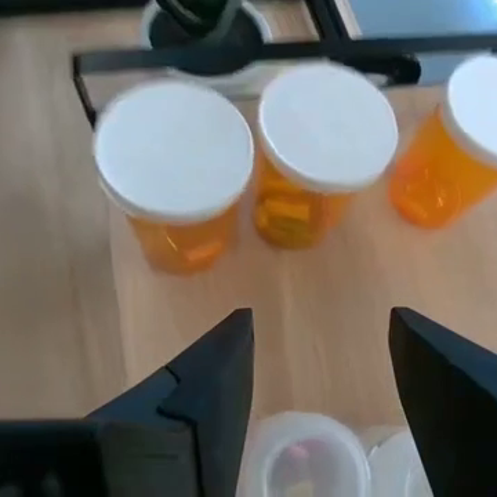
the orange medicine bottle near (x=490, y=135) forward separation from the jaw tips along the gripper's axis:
5.7 cm
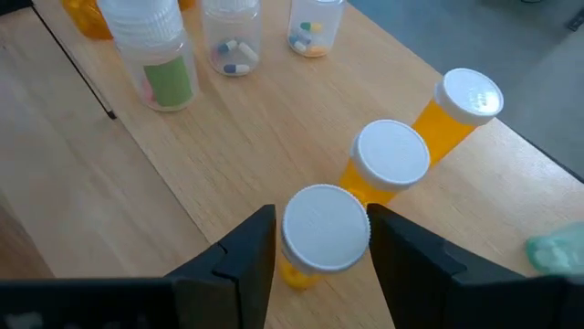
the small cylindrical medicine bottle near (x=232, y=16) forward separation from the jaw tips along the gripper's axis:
8.0 cm
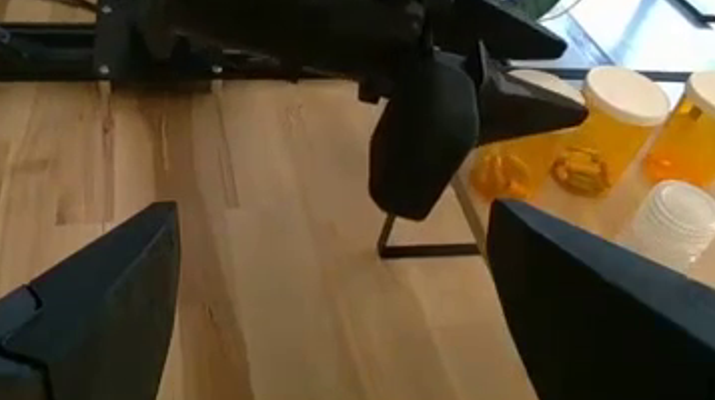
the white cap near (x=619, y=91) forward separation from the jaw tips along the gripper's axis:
23.6 cm
